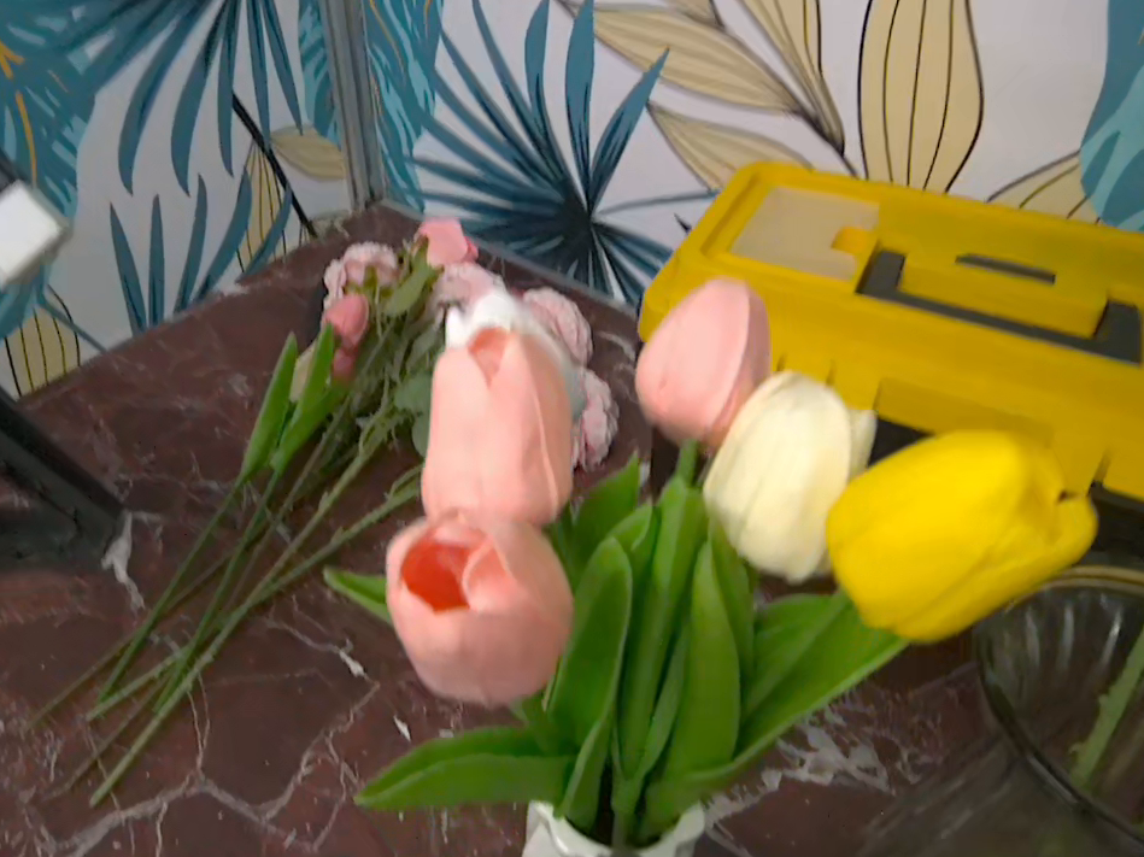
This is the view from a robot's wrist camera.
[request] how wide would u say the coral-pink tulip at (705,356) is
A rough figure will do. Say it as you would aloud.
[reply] twenty-eight millimetres
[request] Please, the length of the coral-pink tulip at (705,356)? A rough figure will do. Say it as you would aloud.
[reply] forty-one millimetres
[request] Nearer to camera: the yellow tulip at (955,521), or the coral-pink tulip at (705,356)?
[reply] the yellow tulip
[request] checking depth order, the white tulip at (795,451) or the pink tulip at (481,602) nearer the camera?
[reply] the pink tulip
